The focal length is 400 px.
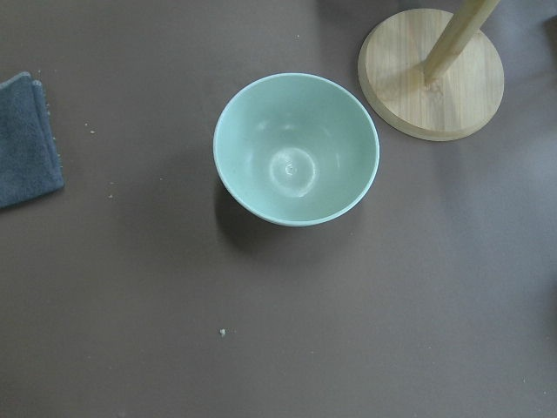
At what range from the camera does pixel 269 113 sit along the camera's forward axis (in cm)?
35.6

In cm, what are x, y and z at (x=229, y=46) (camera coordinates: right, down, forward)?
(-5.1, -16.5, 41.2)

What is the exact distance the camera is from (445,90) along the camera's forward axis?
398 millimetres

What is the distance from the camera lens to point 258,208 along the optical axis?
0.32m

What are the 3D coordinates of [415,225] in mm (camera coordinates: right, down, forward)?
(125, 16, 369)

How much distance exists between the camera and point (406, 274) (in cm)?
35.6

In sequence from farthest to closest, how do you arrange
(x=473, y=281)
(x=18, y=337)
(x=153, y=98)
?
(x=153, y=98) → (x=473, y=281) → (x=18, y=337)

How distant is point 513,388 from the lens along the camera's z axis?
0.33 m

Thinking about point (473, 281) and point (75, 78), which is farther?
point (75, 78)

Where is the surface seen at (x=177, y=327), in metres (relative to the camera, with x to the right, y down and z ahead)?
(-0.084, 0.100, 0.333)

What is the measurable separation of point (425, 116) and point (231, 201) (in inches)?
8.03

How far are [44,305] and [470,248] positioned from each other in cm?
37.2

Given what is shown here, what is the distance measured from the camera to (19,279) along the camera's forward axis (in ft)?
1.11

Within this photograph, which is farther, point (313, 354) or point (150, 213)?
point (150, 213)

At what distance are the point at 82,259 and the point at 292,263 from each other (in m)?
0.18

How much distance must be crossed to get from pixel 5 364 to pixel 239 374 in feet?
0.61

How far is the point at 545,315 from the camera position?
352 millimetres

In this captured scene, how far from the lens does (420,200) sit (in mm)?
376

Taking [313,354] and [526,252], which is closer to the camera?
[313,354]

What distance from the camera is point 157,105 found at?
15.32 inches

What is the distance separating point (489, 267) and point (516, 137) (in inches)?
5.46

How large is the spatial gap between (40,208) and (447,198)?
37.0 cm

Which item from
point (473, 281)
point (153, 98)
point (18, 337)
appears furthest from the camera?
point (153, 98)
